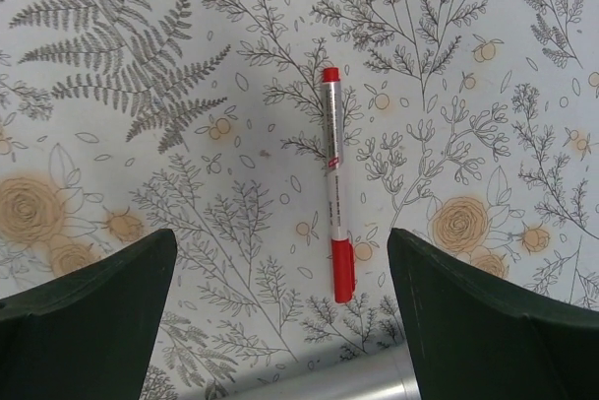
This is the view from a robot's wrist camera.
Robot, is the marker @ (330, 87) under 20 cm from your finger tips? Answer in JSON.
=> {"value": true}
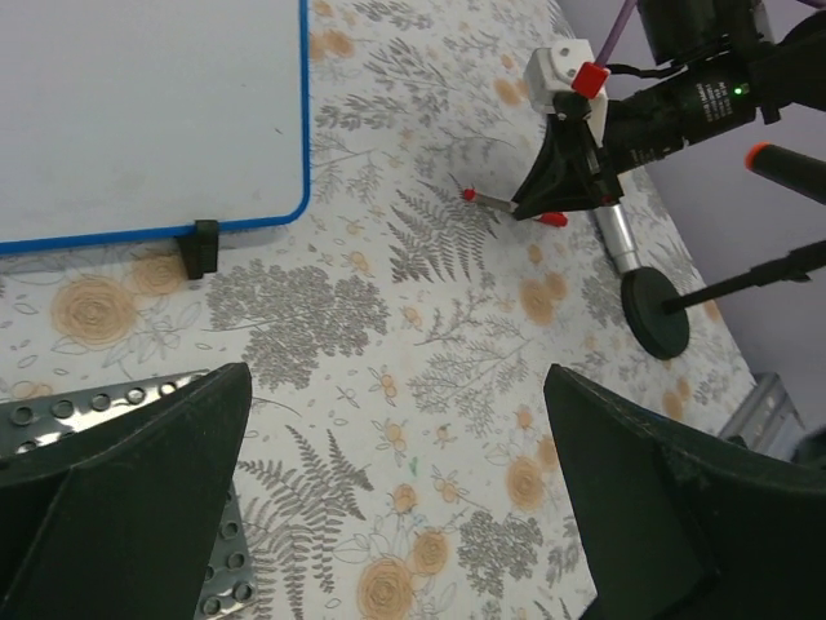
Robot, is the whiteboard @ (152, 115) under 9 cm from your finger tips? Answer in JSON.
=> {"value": false}
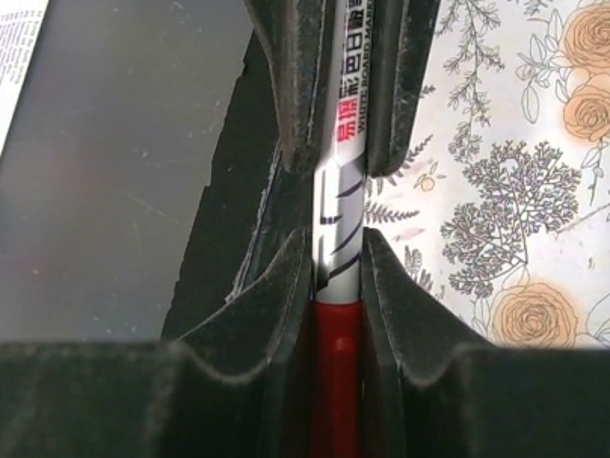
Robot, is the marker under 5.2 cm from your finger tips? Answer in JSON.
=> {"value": true}
